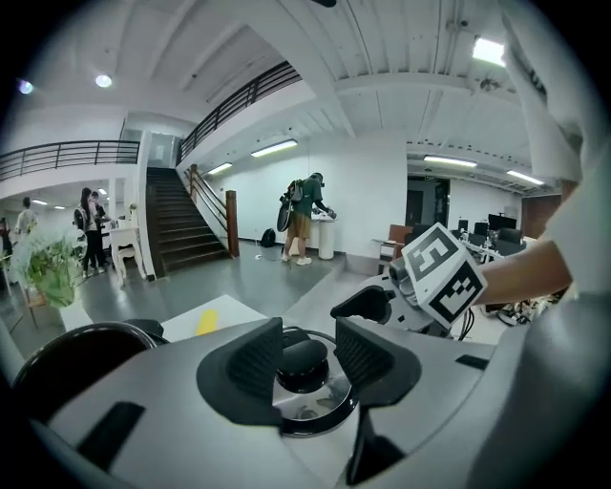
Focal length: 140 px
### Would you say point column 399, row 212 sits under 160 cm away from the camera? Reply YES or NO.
NO

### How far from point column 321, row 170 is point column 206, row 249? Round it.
About 278 cm, straight-line.

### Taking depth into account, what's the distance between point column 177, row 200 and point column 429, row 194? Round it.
Straight line: 702 cm.

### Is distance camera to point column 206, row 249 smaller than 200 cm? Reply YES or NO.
NO

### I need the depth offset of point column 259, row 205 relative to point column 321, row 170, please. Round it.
About 86 cm further away.

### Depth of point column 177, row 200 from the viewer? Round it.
Looks like 276 cm.

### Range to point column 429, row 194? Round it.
Looks like 352 cm.

